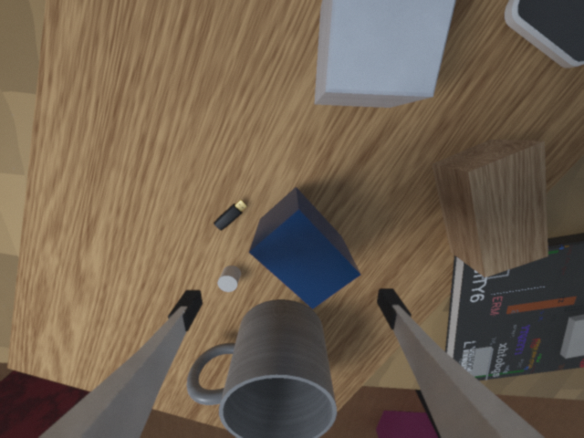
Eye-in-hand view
- distance the spot at x=437, y=210 to the cap at x=229, y=278: 19.1 cm
- the cube at x=380, y=51–the block at x=303, y=250 distance: 11.0 cm
- the plug at x=230, y=214 z distance from camera: 18.2 cm
- nearer item, the cube at x=380, y=51 vs the book at x=517, y=313: The cube
- range to the block at x=303, y=250: 13.9 cm
- depth offset the cap at x=229, y=278 relative to the mug at x=266, y=354: 2.6 cm
